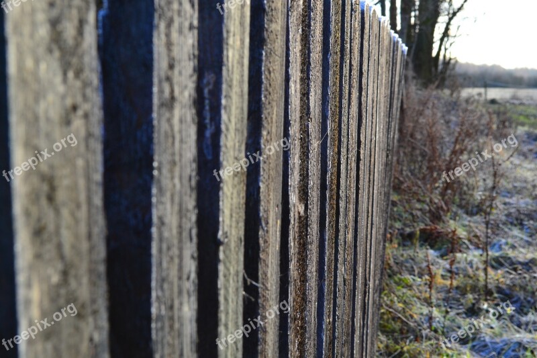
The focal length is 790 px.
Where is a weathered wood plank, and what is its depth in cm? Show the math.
Position in the image: (370, 182)
Endpoints: (368, 354), (373, 10)
Apparent size = √((373 − 368)² + (354 − 10)²) = 344 px
Real size ≈ 115.4 cm
Distance = focal length × real size / apparent size = 790 × 115.4 / 344 = 265.0 cm
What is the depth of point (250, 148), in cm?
158.0
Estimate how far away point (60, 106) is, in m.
1.281
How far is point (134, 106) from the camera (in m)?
1.364
